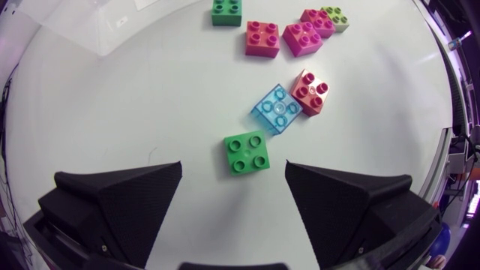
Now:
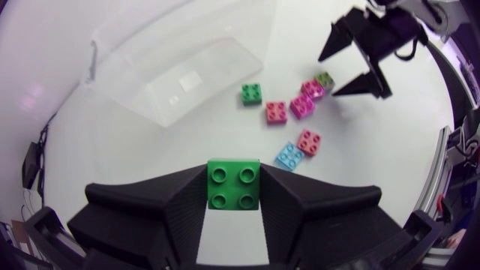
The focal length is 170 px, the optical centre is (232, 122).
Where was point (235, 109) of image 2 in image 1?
[201, 29]
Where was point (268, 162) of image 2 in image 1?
[241, 113]
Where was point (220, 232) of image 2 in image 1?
hidden
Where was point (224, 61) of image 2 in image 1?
out of view
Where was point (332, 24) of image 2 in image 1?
out of view
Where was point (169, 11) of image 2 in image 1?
out of view
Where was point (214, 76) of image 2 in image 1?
out of view
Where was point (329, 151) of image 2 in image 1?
[336, 111]
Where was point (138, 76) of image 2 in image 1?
out of view
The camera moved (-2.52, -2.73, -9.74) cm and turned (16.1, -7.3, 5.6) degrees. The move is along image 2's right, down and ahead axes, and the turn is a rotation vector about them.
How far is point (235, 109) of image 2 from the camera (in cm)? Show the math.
Match in image 1: (201, 29)
Lens distortion: too large to triangulate
Depth by eye ≈ 29.0 cm
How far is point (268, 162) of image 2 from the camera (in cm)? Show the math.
Match in image 1: (241, 113)
Lens distortion: small
Without the rotation = (241, 113) rotated by (-16.1, 7.3, -5.6) degrees = (265, 160)
Parallax in x = 265 - 268 = -3 px, too small to triangulate
Depth by eye ≈ 24.7 cm
